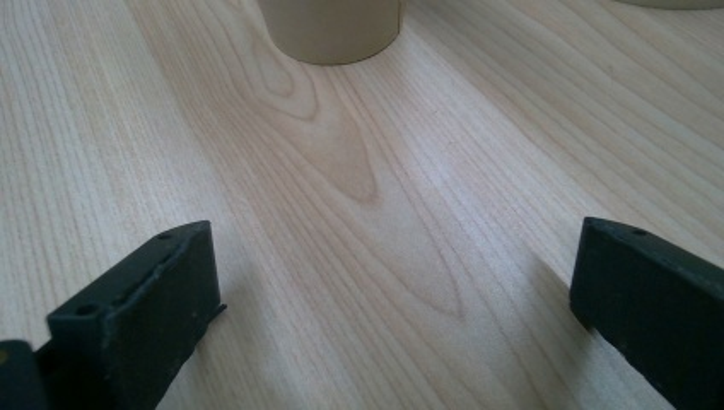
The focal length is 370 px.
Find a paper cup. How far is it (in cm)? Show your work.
Pixel: (328, 31)
Edge pixels: (268, 32), (398, 32)
Size in pixels = 398 − 268 = 130 px
Physical size ≈ 4.7 cm
Distance = focal length × physical size / size in pixels = 370 × 4.7 / 130 = 13.4 cm
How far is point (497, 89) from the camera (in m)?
0.129
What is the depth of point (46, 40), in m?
0.141
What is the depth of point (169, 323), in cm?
6.3
